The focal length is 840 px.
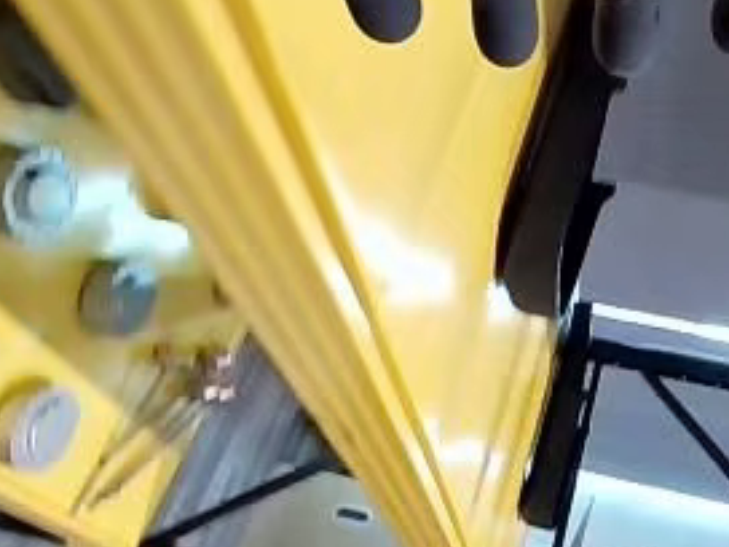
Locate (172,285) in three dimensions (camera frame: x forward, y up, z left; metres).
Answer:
(1.028, -0.011, 0.206)

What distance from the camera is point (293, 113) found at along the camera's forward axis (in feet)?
0.703

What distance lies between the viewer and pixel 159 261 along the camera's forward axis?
997mm

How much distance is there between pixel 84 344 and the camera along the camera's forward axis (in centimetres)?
91.5

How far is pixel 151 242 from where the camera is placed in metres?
0.981

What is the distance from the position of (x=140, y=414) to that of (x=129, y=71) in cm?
85.9

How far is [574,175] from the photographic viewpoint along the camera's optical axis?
51.2cm

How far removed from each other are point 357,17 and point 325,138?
0.216 feet

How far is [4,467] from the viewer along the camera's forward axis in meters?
0.855

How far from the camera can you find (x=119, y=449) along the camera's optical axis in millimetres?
1003

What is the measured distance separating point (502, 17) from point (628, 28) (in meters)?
0.036

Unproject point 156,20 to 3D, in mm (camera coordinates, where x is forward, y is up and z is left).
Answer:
(189, 53, 41)

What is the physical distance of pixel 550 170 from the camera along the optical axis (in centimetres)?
51.2

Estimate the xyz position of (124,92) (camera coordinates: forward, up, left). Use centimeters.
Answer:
(22.3, 4.4, 5.6)

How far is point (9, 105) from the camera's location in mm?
771

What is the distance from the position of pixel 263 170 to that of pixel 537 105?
0.358 meters
